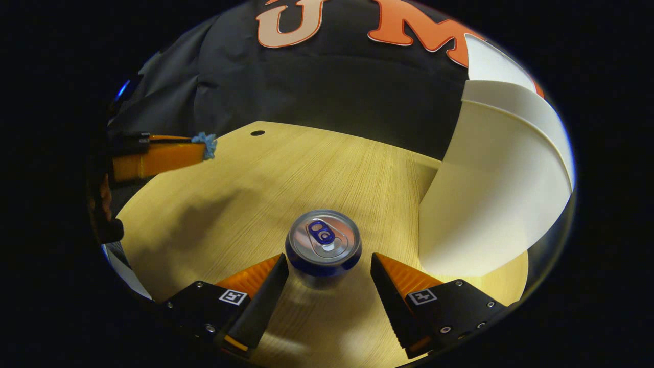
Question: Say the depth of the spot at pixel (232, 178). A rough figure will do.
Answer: About 340 mm

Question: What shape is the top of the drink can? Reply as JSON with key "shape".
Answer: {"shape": "round"}

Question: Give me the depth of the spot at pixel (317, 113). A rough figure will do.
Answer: About 518 mm

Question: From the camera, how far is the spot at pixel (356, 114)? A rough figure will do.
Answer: About 461 mm

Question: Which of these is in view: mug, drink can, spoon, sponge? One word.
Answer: can

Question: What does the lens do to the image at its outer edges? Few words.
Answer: fisheye curve with black borders

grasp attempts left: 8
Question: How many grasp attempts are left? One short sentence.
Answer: There are 8 grasp attempts left.

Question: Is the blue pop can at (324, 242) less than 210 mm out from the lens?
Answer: Yes

